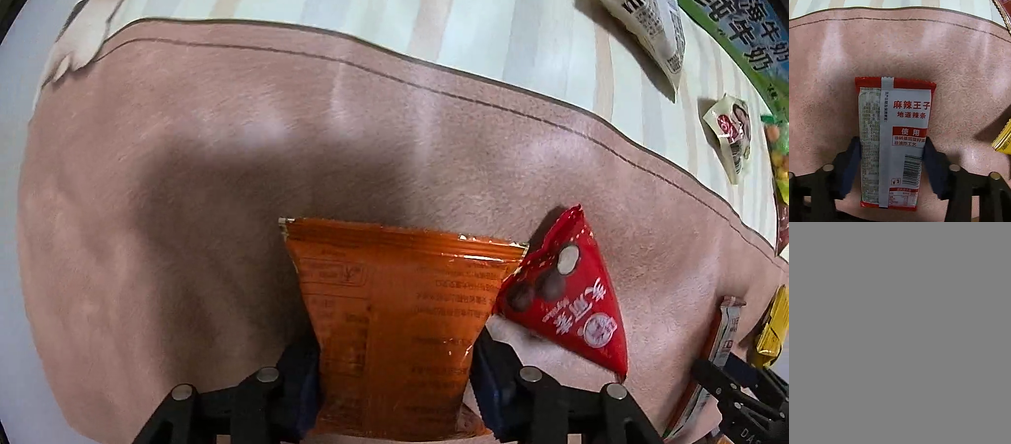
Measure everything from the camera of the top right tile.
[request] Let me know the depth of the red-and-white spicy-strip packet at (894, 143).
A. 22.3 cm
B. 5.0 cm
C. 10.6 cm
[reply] C
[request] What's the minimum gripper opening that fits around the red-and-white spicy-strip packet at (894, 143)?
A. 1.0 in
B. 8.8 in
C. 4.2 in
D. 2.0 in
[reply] D
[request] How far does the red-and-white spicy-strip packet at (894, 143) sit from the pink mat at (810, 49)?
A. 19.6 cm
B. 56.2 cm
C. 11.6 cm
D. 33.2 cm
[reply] C
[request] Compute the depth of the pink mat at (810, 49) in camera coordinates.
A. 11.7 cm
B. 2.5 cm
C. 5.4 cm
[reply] A
